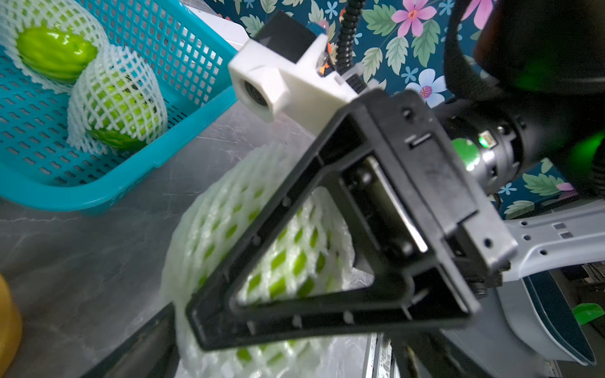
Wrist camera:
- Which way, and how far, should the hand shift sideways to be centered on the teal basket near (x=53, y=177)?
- 230mm left or so.
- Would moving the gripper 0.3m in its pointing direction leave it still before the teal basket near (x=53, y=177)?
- No.
